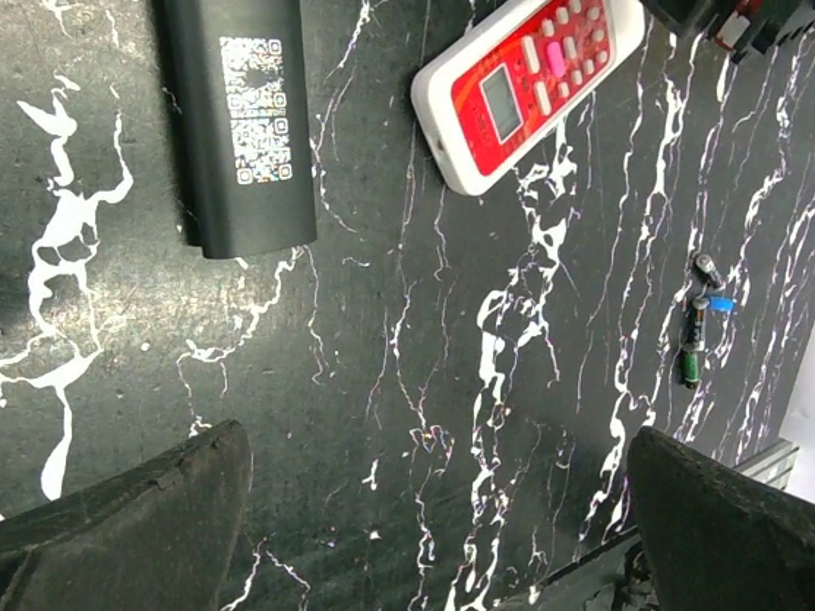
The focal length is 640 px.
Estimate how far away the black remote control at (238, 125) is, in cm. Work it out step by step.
True size ≈ 3.7 cm
Edge pixels: (181, 130), (307, 121)
Size in the image = √((307 − 181)² + (130 − 121)²) = 126 px
Depth = focal length × true size / size in the image = 640 × 3.7 / 126 = 18.8 cm
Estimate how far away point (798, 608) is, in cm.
7.6
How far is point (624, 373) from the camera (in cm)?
42.7
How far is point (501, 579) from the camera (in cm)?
40.3
